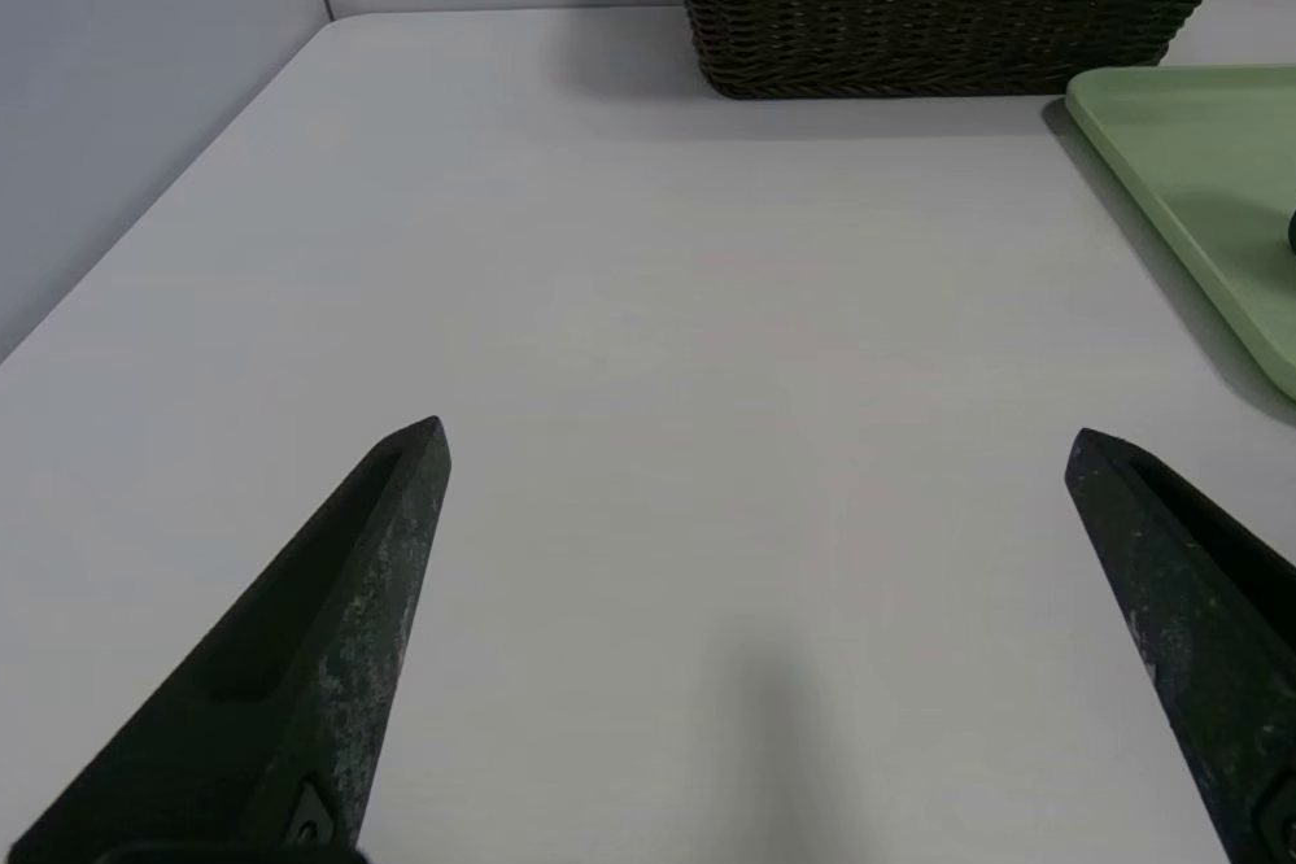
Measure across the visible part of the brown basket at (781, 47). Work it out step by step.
True size ≈ 23.5 cm
Edges: (697, 48), (1165, 48)
Apparent size = 1165 - 697 = 468 px
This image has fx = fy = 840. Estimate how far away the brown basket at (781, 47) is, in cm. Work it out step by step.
Distance from the camera = focal length * true size / apparent size = 840 * 23.5 / 468 = 42.2 cm
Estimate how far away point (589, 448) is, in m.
0.251
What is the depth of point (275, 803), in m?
0.068
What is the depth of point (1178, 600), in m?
0.096
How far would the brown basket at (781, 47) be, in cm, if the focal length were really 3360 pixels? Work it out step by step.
Distance from the camera = focal length * true size / apparent size = 3360 * 23.5 / 468 = 168.7 cm
